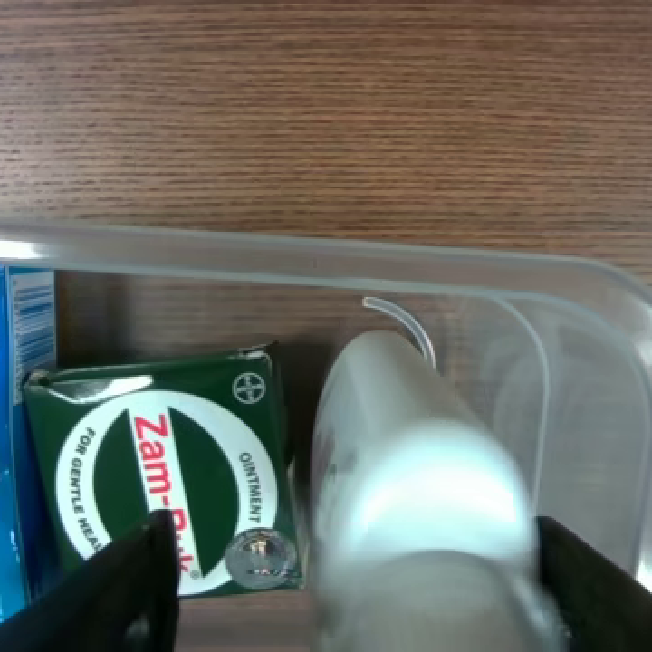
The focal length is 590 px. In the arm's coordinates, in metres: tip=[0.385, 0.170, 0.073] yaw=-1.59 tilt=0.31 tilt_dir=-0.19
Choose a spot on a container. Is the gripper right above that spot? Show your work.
Container: pixel (562, 355)
Spot straight below the gripper: (361, 539)
Error right in the image ≈ 0.067 m
Error up in the image ≈ 0.014 m
Image right, in the arm's axes = (cos(yaw), sin(yaw)) = (cos(-1.59), sin(-1.59)) = (-0.019, -1.000)
Image up, in the arm's axes = (-sin(yaw), cos(yaw)) = (1.000, -0.019)
Move = error right × image right + error up × image up = 0.067 × (-0.019, -1.000) + 0.014 × (1.000, -0.019) = (0.013, -0.067) m
New position = tip + move = (0.385, 0.170) + (0.013, -0.067) = (0.398, 0.103) m
Length of the move = √(0.013² + (-0.067)²) = 0.068 m
Lined up (within 0.02 m)? 0.068 ≥ 0.02, so no
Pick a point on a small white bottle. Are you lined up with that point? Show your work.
Small white bottle: pixel (422, 506)
Spot straight below the gripper: (361, 539)
Error right in the image ≈ 0.007 m
Error up in the image ≈ 0.013 m
Image right, in the arm's axes = (cos(yaw), sin(yaw)) = (cos(-1.59), sin(-1.59)) = (-0.019, -1.000)
Image up, in the arm's axes = (-sin(yaw), cos(yaw)) = (1.000, -0.019)
Move = error right × image right + error up × image up = 0.007 × (-0.019, -1.000) + 0.013 × (1.000, -0.019) = (0.013, -0.007) m
New position = tip + move = (0.385, 0.170) + (0.013, -0.007) = (0.398, 0.163) m
Length of the move = √(0.013² + (-0.007)²) = 0.015 m
Lined up (within 0.02 m)? 0.015 < 0.02, so yes
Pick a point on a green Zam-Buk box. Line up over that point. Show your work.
Green Zam-Buk box: pixel (156, 433)
Spot straight below the gripper: (361, 539)
Error right in the image ≈ -0.048 m
Error up in the image ≈ 0.001 m
Image right, in the arm's axes = (cos(yaw), sin(yaw)) = (cos(-1.59), sin(-1.59)) = (-0.019, -1.000)
Image up, in the arm's axes = (-sin(yaw), cos(yaw)) = (1.000, -0.019)
Move = error right × image right + error up × image up = -0.048 × (-0.019, -1.000) + 0.001 × (1.000, -0.019) = (0.002, 0.048) m
New position = tip + move = (0.385, 0.170) + (0.002, 0.048) = (0.387, 0.218) m
Length of the move = √(0.002² + 0.048²) = 0.048 m
Lined up to begin with (within 0.02 m)? 0.048 ≥ 0.02, so no
